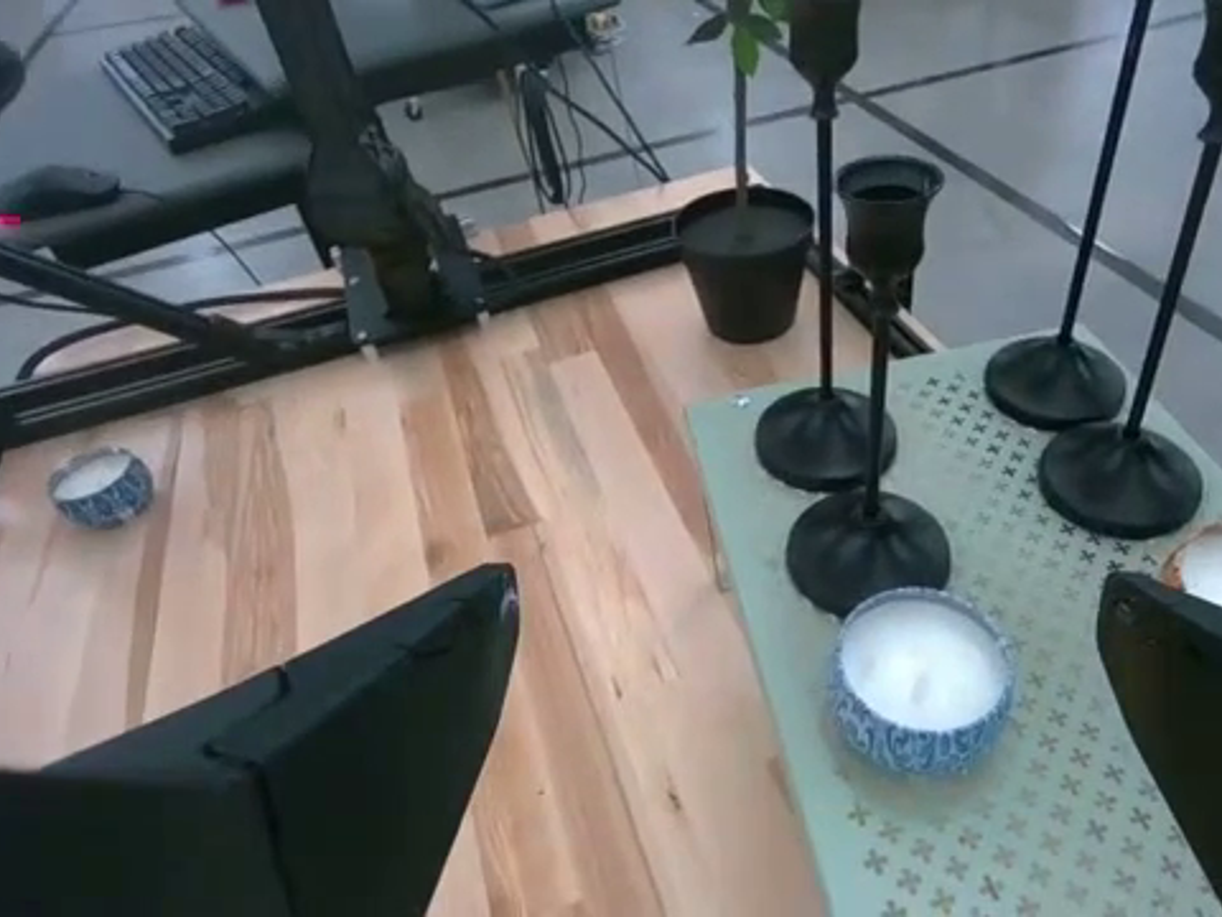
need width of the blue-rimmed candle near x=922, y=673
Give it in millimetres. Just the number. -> 60
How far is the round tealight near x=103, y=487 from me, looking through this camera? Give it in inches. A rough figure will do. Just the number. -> 24
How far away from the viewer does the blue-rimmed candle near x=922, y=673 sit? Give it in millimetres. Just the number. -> 280
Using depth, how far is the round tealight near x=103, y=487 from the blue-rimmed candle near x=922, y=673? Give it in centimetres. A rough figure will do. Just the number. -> 62
